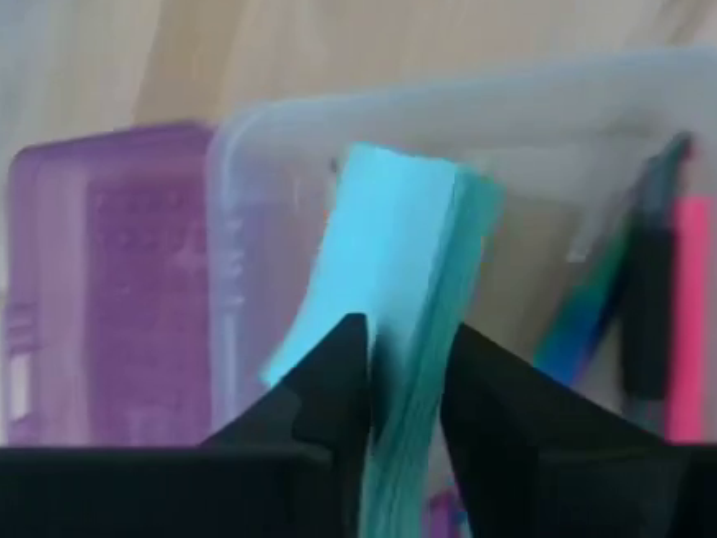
If the pink pencil at x=691, y=325 slid sideways at a constant speed, which way, left or right, would get it out of the photo later?
left
Would a sideways shift to the camera's right take the gripper away from or toward the pink pencil at x=691, y=325?
toward
Which way should the black pen at x=652, y=276 slide to reach the nearer side edge of the photo, left or right?
right
